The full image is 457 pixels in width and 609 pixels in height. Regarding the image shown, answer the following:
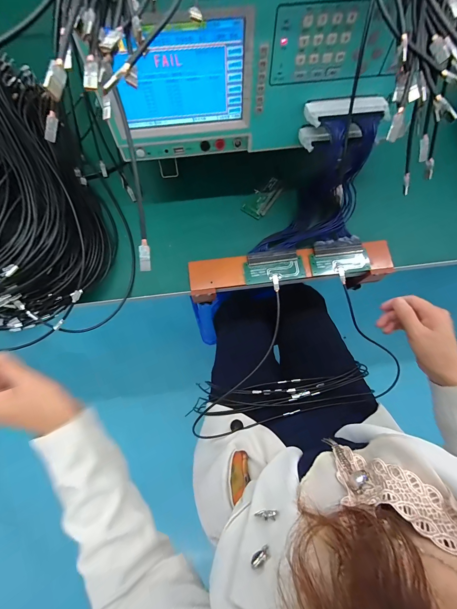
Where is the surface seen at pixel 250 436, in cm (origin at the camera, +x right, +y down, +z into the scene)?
(3.9, 23.2, 44.1)

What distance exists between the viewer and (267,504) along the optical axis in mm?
241

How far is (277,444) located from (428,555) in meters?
0.26

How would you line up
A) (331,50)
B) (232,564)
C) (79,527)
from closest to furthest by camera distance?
1. (232,564)
2. (79,527)
3. (331,50)

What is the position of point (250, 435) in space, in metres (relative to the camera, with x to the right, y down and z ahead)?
(0.038, 0.231, 0.442)

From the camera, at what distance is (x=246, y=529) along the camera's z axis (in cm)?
23.2

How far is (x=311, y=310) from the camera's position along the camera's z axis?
0.59m

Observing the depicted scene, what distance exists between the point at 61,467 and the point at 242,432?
0.28 metres

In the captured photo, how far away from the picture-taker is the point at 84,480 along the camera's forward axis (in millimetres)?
263

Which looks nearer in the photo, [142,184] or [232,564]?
[232,564]

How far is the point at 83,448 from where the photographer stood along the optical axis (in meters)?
0.27

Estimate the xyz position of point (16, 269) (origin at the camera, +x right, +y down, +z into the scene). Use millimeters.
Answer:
(-267, -43, 316)

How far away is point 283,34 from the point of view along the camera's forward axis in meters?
0.27

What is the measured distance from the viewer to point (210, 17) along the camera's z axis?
0.26 meters

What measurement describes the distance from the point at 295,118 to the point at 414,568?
463 mm

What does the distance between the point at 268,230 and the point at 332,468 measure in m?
0.35

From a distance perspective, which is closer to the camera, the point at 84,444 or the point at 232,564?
the point at 232,564

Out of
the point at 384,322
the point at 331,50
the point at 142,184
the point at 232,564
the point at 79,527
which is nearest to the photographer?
the point at 232,564

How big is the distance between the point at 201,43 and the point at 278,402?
524mm

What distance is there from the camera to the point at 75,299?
1.179 feet

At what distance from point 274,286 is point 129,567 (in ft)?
1.27

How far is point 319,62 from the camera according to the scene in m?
0.29
